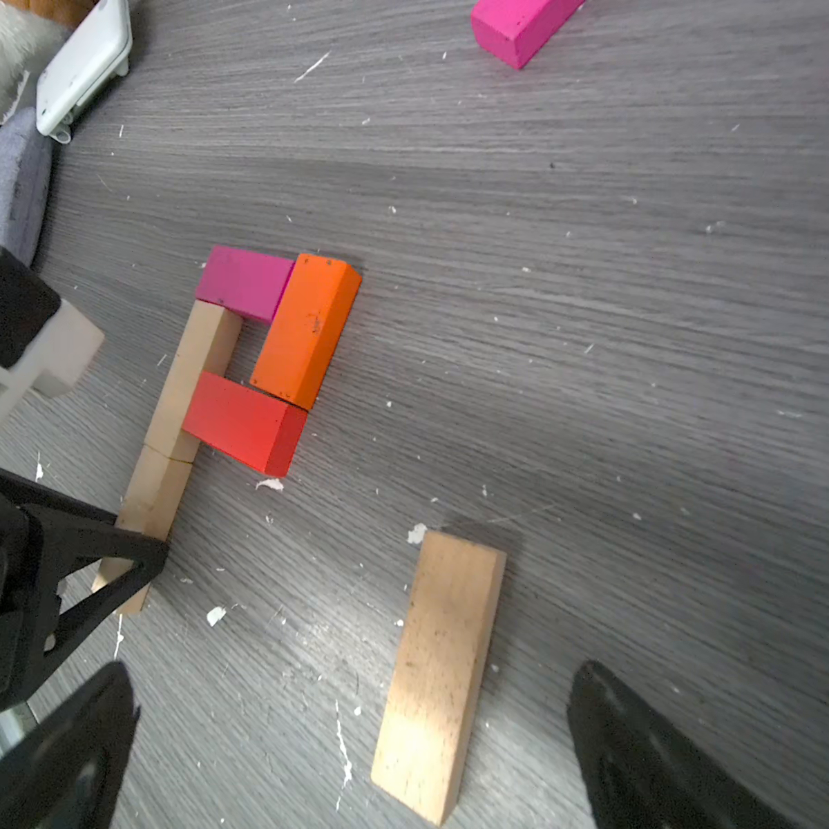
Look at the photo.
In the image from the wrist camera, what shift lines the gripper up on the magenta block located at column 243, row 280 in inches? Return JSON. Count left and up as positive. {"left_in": 2, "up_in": 2}
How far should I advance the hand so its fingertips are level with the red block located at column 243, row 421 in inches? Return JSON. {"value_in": 5}
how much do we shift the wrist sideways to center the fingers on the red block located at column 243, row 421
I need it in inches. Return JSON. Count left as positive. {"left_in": 2}
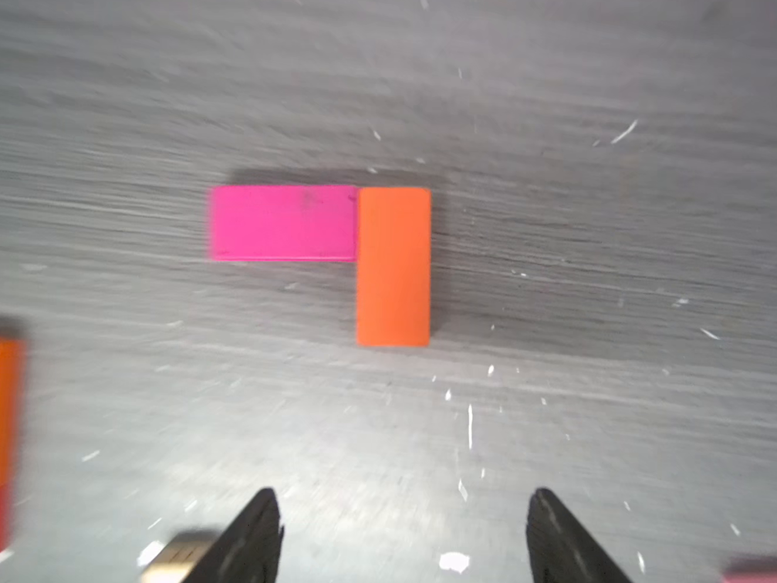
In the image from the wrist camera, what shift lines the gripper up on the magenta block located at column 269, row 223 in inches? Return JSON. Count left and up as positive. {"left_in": 2, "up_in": 1}
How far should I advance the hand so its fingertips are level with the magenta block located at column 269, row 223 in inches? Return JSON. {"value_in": 3}
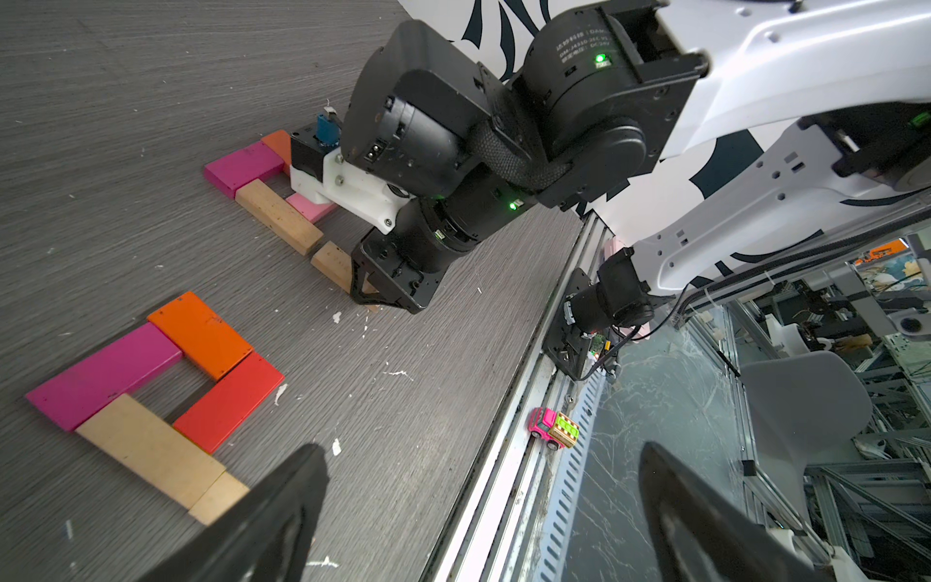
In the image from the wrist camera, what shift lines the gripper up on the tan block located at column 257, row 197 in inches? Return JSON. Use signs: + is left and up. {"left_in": 8, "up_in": 1}
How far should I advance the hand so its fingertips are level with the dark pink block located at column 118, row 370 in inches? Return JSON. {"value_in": 4}
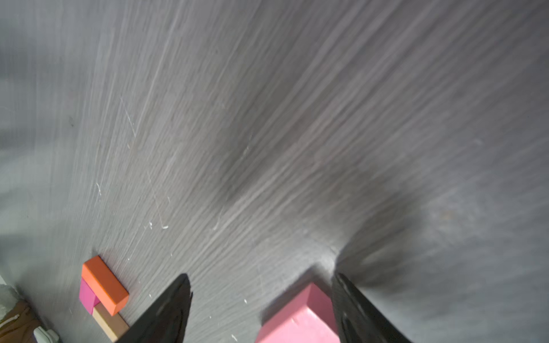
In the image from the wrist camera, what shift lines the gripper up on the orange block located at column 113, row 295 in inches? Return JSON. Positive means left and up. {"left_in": 7, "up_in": -5}
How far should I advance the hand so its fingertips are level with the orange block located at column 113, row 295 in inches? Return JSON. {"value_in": 3}
